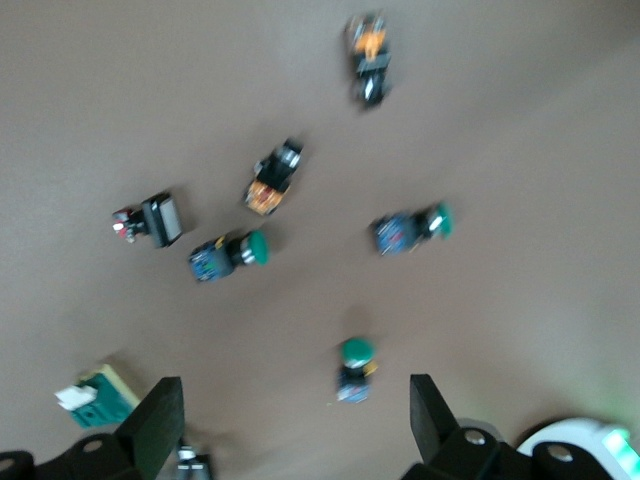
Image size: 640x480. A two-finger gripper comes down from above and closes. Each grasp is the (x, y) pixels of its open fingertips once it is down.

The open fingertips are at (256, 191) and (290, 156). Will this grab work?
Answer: No

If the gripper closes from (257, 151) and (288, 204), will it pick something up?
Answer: Yes

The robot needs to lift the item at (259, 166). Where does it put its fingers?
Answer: [[248, 156], [298, 188]]

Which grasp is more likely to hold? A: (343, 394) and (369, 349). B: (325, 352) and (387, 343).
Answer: B

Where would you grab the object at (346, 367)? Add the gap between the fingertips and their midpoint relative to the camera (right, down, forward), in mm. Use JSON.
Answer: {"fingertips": [[332, 365], [381, 365]], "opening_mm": 63, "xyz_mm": [45, 159, 495]}

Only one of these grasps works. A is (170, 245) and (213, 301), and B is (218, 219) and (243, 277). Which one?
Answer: B

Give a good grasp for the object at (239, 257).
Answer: [[220, 226], [240, 273]]

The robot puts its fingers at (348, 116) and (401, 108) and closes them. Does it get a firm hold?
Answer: No

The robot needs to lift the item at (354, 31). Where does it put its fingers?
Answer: [[341, 71], [394, 60]]

